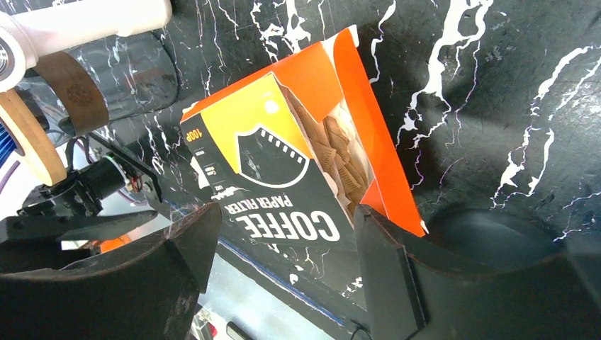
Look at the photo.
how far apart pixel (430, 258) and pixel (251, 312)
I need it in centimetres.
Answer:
59.8
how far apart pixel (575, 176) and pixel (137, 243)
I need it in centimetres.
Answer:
20.8
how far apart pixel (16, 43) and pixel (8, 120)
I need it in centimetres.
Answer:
6.9
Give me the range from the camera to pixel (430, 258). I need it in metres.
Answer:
0.079
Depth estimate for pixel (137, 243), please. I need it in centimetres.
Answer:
9.2
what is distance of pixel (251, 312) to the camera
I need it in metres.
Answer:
0.605
